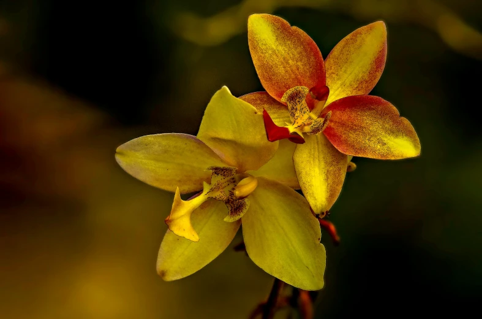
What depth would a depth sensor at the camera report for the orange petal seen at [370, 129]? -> ~14.7 centimeters
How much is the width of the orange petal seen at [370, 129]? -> ~1.3 centimeters
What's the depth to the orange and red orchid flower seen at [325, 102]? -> ~15.3 centimeters
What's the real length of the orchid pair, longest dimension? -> ~6.7 centimeters
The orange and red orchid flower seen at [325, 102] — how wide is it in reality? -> ~3.5 centimeters
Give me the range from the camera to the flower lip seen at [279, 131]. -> ~13.8 centimeters
